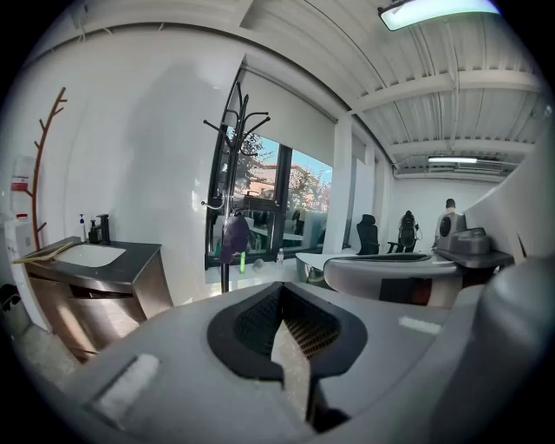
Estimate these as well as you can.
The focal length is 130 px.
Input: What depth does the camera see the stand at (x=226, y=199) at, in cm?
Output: From where the picture was taken, the stand at (x=226, y=199) is about 63.5cm away.
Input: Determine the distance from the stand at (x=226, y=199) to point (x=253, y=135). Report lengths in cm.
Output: The 3D distance between the stand at (x=226, y=199) and point (x=253, y=135) comes to 93.5cm.
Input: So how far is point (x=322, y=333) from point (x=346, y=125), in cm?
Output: Going straight from point (x=322, y=333) to point (x=346, y=125) covers 239.5cm.
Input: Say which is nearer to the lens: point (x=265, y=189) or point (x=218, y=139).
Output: Out of point (x=265, y=189) and point (x=218, y=139), closest to the camera is point (x=218, y=139).
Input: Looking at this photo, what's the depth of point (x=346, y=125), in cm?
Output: Point (x=346, y=125) sits 161.1cm from the camera.
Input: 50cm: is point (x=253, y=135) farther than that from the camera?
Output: Yes.
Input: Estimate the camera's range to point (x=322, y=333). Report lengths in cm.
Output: From where the picture was taken, point (x=322, y=333) is about 6.3cm away.
